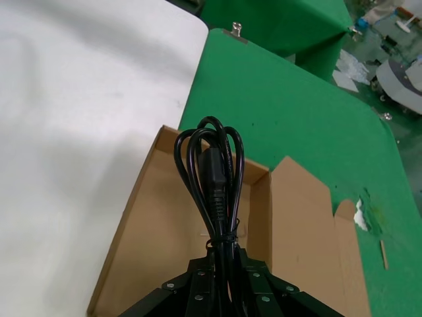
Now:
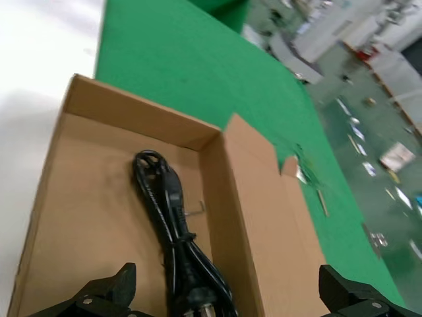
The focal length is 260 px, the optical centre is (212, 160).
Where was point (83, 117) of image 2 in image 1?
[167, 152]
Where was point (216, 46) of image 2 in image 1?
[290, 91]
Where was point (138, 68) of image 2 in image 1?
[214, 114]
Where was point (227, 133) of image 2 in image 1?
[272, 173]
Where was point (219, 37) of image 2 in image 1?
[295, 83]
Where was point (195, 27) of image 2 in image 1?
[272, 75]
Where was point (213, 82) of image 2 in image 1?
[280, 125]
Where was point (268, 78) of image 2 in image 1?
[344, 120]
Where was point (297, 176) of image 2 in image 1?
[356, 220]
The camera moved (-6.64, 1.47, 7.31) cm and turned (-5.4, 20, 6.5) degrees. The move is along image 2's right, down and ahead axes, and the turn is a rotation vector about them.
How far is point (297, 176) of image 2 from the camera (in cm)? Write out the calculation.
Match in image 1: (356, 220)
Lens distortion: small
Corrected for the turn = (356, 220) rotated by (5.4, -20, -6.5) degrees = (256, 179)
Disparity in x = 256 − 297 = -41 px
Pixels from centre = 256 − 212 = 44 px
Depth = (focal length × move right − pixels from centre × move ahead) ÷ disparity = (260 × (-6.64) − 44 × 7.31) ÷ (-41) = (-1726.4 − 321.64) ÷ (-41) = -2048.04 ÷ (-41) = 50.0 cm
